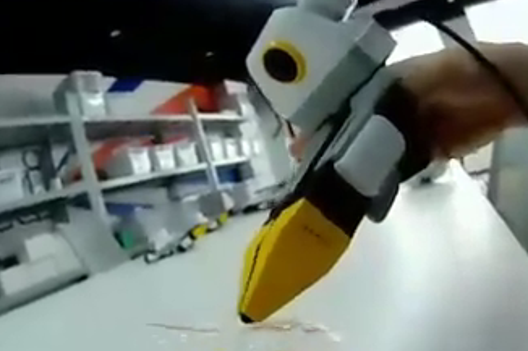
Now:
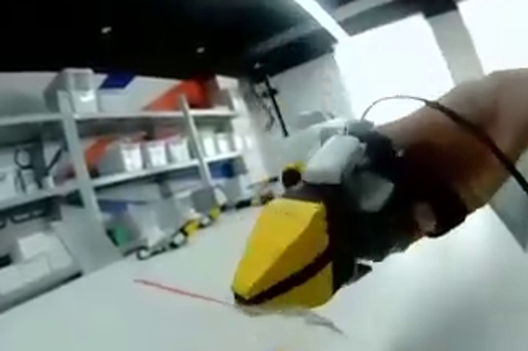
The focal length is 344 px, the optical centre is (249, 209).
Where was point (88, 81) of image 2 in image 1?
[97, 84]
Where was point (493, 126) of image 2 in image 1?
moved
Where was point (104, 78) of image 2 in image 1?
[113, 81]
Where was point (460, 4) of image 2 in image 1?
[468, 9]
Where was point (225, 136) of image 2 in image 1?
[234, 141]
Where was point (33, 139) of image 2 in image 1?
[41, 141]
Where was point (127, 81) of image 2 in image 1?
[135, 85]
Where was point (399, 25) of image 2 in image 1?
[408, 30]
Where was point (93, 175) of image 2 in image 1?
[100, 178]
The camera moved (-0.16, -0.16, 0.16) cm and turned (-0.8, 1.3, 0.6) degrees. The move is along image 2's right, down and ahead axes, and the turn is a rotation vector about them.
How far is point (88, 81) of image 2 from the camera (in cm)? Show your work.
In image 1: (97, 84)
Lens distortion: too large to triangulate
Depth ≈ 253.0 cm
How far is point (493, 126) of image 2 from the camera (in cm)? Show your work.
In image 1: it moved, so can't triangulate
Depth ≈ 17.7 cm
